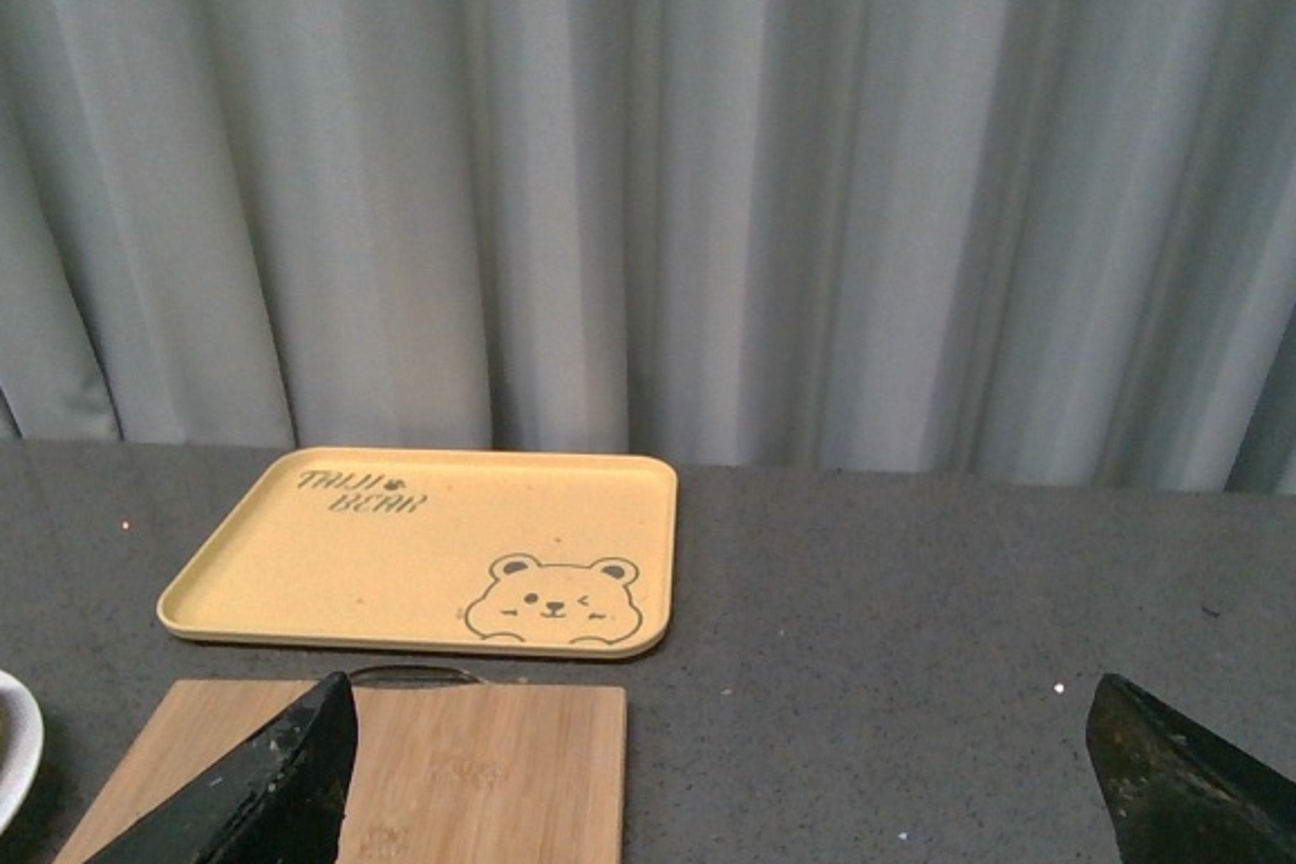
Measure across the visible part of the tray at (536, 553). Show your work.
Actual size ≈ 31.6 cm
Edge pixels: (204, 544), (672, 559)
Size in the image = sqrt((672 - 204)^2 + (559 - 544)^2) = 468 px
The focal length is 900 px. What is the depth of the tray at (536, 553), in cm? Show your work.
Depth = focal length * actual size / size in the image = 900 * 31.6 / 468 = 60.8 cm
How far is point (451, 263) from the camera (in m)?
0.651
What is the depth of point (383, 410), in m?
0.707
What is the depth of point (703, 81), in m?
0.604
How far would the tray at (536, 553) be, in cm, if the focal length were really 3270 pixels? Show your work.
Depth = focal length * actual size / size in the image = 3270 * 31.6 / 468 = 220.8 cm
